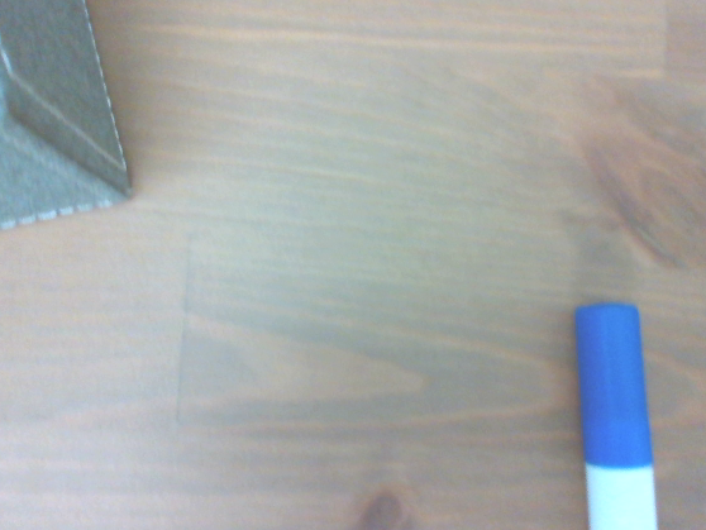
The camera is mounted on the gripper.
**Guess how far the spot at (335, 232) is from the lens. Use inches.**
7.8 in

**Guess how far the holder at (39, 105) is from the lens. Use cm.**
13.8 cm

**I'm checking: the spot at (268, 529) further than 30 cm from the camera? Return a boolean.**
false

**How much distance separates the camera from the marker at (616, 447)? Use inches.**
7.0 in

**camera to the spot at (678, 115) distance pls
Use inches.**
8.0 in

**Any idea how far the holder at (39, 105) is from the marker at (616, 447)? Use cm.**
14.2 cm

